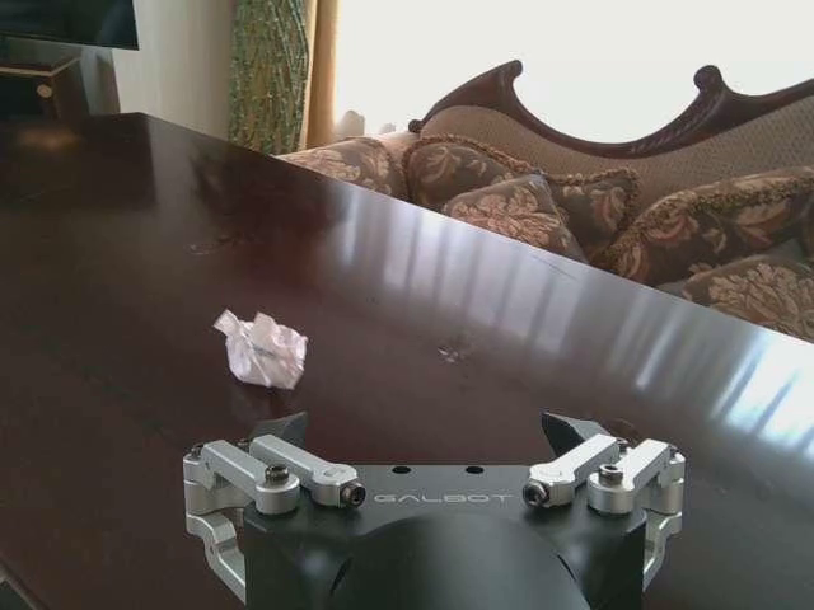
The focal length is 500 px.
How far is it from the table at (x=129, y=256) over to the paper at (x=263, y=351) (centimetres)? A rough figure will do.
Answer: approx. 18 centimetres
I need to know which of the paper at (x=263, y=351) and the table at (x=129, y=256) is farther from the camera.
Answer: the table
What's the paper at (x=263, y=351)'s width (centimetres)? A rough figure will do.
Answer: approx. 4 centimetres
